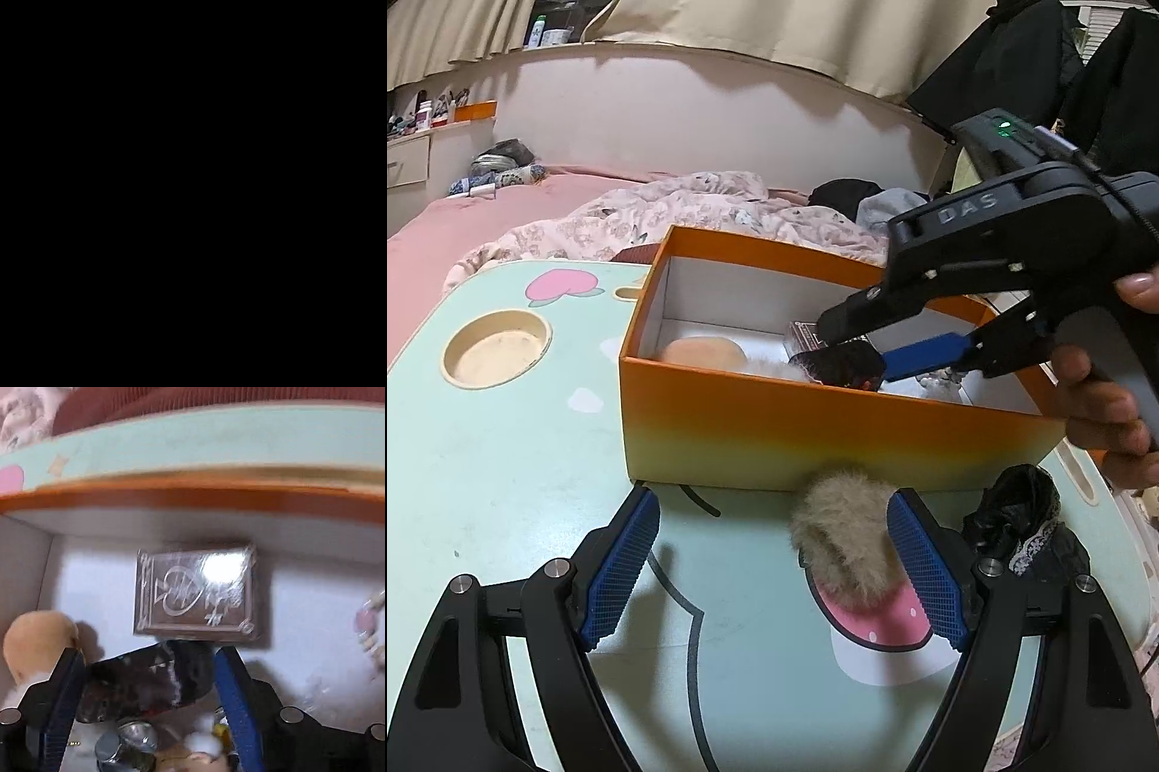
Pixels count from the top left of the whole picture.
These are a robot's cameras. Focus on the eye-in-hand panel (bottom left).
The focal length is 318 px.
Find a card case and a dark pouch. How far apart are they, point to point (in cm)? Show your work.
Card case: pixel (195, 592), depth ≈ 14.1 cm
Dark pouch: pixel (144, 682), depth ≈ 12.6 cm
Gap in the image plane ≈ 4.3 cm
Depth gap = 14.1 − 12.6 = 1.5 cm
Total distance = √(gap in the image plane² + depth gap²) = √(4.3² + 1.5²) = 4.6 cm
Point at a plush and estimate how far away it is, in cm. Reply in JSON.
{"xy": [41, 641], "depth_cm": 16.8}
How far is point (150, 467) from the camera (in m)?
0.191
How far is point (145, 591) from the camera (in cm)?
15.4
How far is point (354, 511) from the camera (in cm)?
8.5
